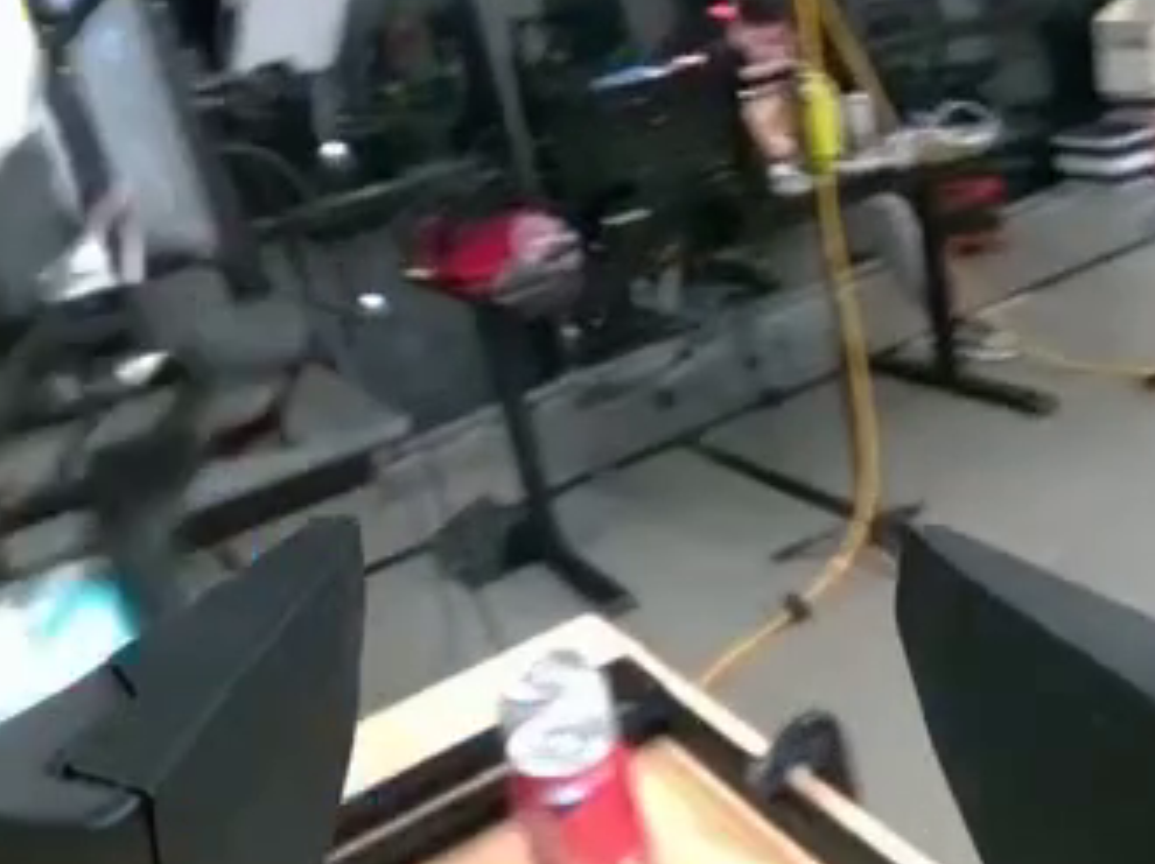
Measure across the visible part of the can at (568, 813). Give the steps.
True size ≈ 6.2 cm
Edge pixels: (521, 825), (636, 796)
Size in pixels = √((636 - 521)² + (825 - 796)²) = 119 px
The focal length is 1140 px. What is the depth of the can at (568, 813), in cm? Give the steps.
Distance from the camera = focal length · true size / size in pixels = 1140 · 6.2 / 119 = 59.4 cm
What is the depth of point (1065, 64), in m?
5.178
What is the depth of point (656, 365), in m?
3.915
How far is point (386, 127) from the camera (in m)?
3.754
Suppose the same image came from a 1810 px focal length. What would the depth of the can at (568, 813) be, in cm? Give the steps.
Distance from the camera = focal length · true size / size in pixels = 1810 · 6.2 / 119 = 94.3 cm
